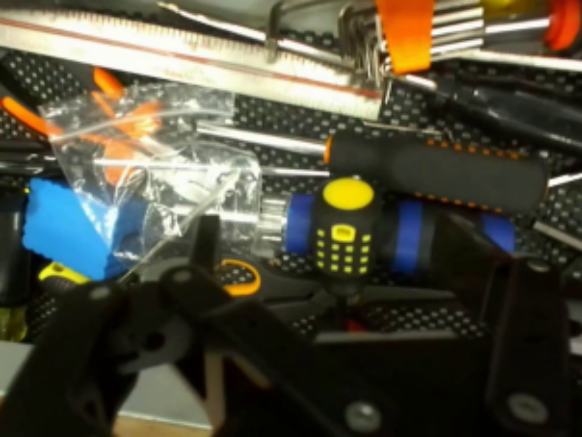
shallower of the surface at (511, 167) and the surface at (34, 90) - The surface at (511, 167)
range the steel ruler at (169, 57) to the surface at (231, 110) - 5.1 cm
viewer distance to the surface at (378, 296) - 32.0 cm
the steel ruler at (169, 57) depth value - 28.7 cm
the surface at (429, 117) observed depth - 29.1 cm
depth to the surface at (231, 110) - 30.0 cm
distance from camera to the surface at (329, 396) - 7.1 cm
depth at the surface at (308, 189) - 32.1 cm
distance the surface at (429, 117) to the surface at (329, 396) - 25.3 cm
